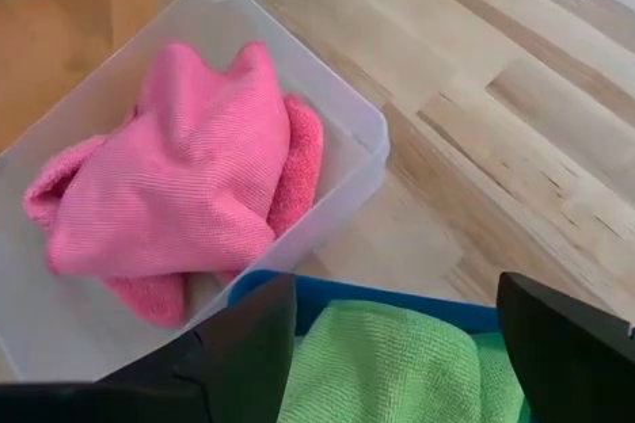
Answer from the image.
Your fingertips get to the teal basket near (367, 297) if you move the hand 1 centimetre to the left, 7 centimetres down and 11 centimetres forward.
